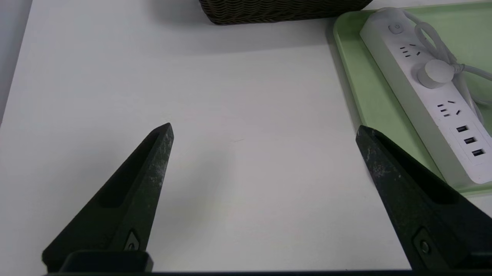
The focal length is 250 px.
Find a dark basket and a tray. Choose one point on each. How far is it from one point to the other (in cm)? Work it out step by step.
Dark basket: at (226, 12), depth ≈ 32.2 cm
Tray: at (460, 20), depth ≈ 36.1 cm
Difference across the image ≈ 34.2 cm
Depth difference = 36.1 - 32.2 = 3.9 cm
Distance = √(difference across the image² + depth difference²) = √(34.2² + 3.9²) = 34.4 cm
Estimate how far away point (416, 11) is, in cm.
36.0
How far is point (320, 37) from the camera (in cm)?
34.9
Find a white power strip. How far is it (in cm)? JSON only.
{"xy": [453, 134], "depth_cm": 26.0}
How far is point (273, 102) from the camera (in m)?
0.308
